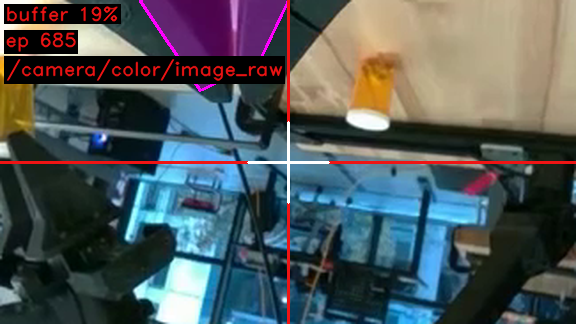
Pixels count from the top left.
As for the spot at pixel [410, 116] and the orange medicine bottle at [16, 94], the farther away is the spot at pixel [410, 116].
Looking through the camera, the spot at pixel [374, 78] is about 23.8 inches away.
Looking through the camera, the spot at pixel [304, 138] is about 35.2 inches away.
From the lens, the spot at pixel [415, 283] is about 165.0 inches away.
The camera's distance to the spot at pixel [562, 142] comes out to 27.4 inches.
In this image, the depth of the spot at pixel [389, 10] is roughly 19.9 inches.
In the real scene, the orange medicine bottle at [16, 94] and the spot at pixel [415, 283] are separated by 161.3 inches, point to point.
